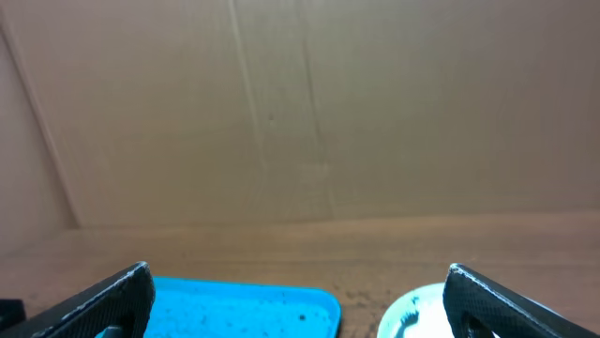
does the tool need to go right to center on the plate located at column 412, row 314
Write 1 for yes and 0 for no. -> 1
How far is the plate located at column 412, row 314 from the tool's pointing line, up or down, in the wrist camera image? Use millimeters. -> down: 226 mm
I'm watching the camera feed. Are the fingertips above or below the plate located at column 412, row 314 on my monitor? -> above
